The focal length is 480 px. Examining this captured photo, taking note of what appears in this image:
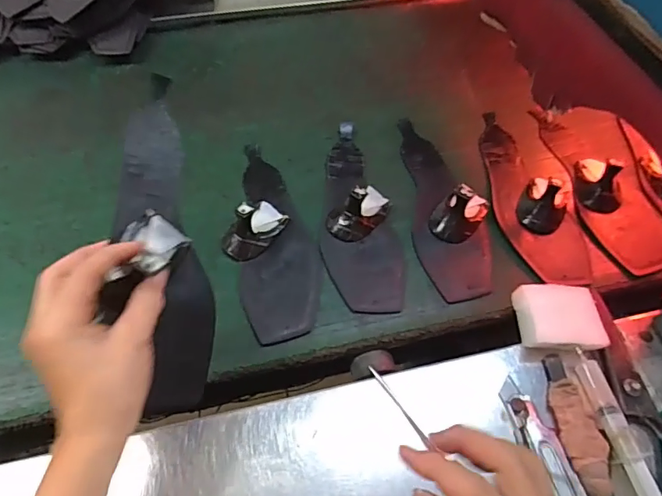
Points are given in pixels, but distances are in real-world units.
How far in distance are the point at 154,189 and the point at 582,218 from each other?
46.1 centimetres

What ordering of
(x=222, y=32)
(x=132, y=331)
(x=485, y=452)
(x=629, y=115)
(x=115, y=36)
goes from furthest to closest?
(x=222, y=32), (x=115, y=36), (x=629, y=115), (x=132, y=331), (x=485, y=452)

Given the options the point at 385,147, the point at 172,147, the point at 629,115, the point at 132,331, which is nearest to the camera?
the point at 132,331

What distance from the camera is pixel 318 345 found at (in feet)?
1.526

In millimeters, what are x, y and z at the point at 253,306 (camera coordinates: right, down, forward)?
(-77, 58, 481)

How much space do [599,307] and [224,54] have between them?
593 mm

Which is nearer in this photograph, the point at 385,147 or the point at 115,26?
the point at 385,147

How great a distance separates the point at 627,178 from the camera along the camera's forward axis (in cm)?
59.1

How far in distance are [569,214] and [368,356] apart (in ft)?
0.963

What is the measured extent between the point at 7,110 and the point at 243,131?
12.56 inches

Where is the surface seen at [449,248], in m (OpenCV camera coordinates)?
(0.129, 0.000, 0.531)

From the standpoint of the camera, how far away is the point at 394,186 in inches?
22.61

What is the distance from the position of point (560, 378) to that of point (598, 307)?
0.086 meters

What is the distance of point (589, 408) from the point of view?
1.352 ft

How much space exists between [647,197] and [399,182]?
0.290 metres

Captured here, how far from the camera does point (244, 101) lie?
0.655 metres

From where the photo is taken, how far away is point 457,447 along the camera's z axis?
293mm

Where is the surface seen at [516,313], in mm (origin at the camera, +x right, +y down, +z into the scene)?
(180, 64, 471)

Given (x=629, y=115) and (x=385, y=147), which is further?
(x=385, y=147)

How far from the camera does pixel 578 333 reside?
1.413ft

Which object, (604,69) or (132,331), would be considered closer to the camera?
(132,331)

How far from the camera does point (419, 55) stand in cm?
73.2

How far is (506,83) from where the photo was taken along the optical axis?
695mm
